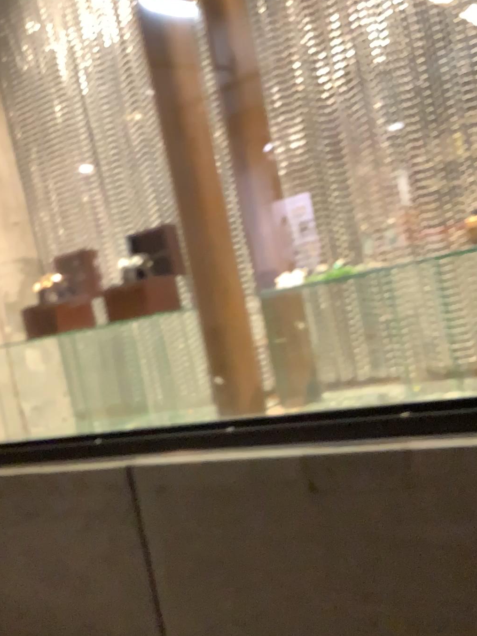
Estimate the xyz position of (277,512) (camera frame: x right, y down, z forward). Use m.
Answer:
(0.08, 0.39, 1.53)

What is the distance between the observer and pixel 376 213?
2008 mm

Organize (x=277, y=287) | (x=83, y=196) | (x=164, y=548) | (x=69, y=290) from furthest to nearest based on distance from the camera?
(x=83, y=196), (x=69, y=290), (x=277, y=287), (x=164, y=548)

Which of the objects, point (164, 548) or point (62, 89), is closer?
point (164, 548)

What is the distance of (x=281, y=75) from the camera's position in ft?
6.77

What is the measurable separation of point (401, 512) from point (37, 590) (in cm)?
108

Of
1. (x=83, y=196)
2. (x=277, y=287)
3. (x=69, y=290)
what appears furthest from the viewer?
(x=83, y=196)

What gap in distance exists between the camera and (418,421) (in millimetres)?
1405

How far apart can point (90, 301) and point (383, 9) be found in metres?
1.15

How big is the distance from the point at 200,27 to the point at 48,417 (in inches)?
56.6

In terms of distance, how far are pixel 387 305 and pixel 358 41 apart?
68 centimetres

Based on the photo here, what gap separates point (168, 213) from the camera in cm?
233

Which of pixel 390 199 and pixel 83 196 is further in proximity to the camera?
pixel 83 196

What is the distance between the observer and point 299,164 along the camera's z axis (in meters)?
2.11

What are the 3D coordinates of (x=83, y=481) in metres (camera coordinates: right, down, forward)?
(-0.37, 0.39, 1.83)

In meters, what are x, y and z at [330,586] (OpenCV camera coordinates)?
(0.18, 0.53, 1.49)

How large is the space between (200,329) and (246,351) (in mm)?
120

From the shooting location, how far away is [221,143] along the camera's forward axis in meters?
1.77

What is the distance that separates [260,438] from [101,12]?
4.98ft

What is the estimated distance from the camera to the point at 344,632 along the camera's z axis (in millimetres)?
1484

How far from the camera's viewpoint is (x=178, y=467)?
1654 millimetres

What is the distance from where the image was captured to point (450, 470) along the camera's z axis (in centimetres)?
132

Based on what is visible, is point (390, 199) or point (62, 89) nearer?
point (390, 199)
